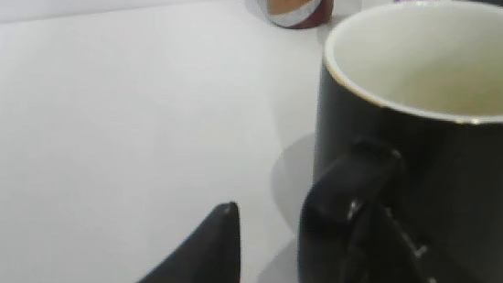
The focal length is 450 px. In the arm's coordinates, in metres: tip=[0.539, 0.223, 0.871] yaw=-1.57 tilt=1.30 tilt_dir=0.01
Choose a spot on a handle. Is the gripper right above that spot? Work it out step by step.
Handle: pixel (343, 250)
Going straight down, the gripper lands at: (303, 247)
Gap right in the picture ≈ 0.010 m
Gap up in the picture ≈ -0.007 m
Picture right, in the arm's axes = (cos(yaw), sin(yaw)) = (cos(-1.57), sin(-1.57)) = (0.001, -1.000)
Picture up, in the arm's axes = (-sin(yaw), cos(yaw)) = (1.000, 0.001)
Move = gap right · picture right + gap up · picture up = 0.010 · (0.001, -1.000) + (-0.007) · (1.000, 0.001) = (-0.007, -0.010) m
Goal = tip + move = (0.539, 0.223) + (-0.007, -0.010) = (0.532, 0.213) m
Distance to move = √((-0.007)² + (-0.010)²) = 0.012 m
Lined up (within 0.02 m)? 0.012 < 0.02, so yes
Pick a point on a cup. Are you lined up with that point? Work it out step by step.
Cup: pixel (457, 140)
Going straight down, the gripper lands at: (303, 247)
Gap right in the picture ≈ 0.039 m
Gap up in the picture ≈ 0.012 m
Picture right, in the arm's axes = (cos(yaw), sin(yaw)) = (cos(-1.57), sin(-1.57)) = (0.001, -1.000)
Picture up, in the arm's axes = (-sin(yaw), cos(yaw)) = (1.000, 0.001)
Move = gap right · picture right + gap up · picture up = 0.039 · (0.001, -1.000) + 0.012 · (1.000, 0.001) = (0.012, -0.039) m
Goal = tip + move = (0.539, 0.223) + (0.012, -0.039) = (0.551, 0.184) m
Distance to move = √(0.012² + (-0.039)²) = 0.041 m
Lined up (within 0.02 m)? 0.041 ≥ 0.02, so no
